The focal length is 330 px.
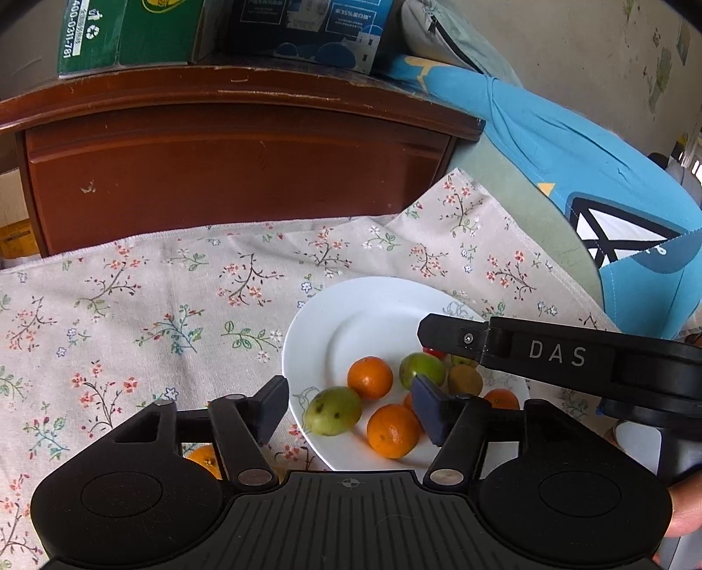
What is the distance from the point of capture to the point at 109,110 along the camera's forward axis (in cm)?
16.4

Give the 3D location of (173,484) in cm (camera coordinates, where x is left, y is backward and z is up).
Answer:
(3.6, -5.1, -3.6)

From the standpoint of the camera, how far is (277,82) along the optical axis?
0.20 meters

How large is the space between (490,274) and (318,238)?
19.1cm

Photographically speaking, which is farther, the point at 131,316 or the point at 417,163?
the point at 417,163

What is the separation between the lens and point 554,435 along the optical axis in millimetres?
74

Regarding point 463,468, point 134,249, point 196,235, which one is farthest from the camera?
point 196,235

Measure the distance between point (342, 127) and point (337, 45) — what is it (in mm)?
235

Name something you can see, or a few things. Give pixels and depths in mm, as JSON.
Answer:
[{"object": "floral cloth", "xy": [132, 285], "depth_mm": 230}, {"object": "white plate", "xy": [334, 316], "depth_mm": 258}]

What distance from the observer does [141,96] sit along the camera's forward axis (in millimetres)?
164

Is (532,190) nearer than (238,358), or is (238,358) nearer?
(238,358)

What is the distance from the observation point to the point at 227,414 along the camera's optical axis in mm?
92

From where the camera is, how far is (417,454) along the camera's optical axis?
0.642ft

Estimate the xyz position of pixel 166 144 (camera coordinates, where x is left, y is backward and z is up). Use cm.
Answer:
(15.1, -21.3, 12.9)

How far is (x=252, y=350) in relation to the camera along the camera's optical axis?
0.23 metres

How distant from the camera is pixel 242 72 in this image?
18.7 cm

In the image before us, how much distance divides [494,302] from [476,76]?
0.948 ft

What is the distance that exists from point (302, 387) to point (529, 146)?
0.31 meters
